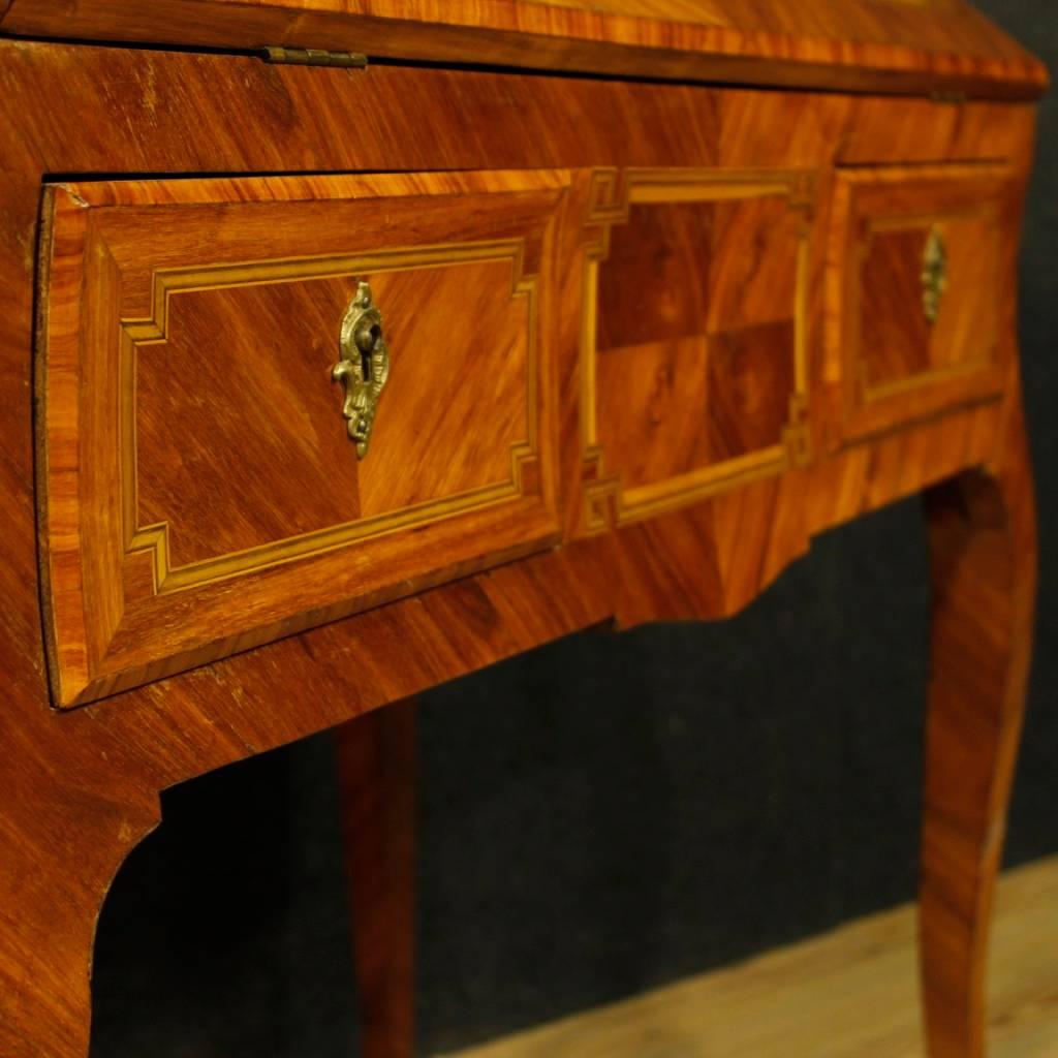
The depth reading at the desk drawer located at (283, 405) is eighty-seven centimetres.
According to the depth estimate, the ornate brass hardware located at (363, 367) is ninety-one centimetres from the camera.
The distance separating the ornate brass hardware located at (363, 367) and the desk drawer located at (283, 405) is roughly four centimetres.
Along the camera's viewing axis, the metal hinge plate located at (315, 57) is eighty-six centimetres out.
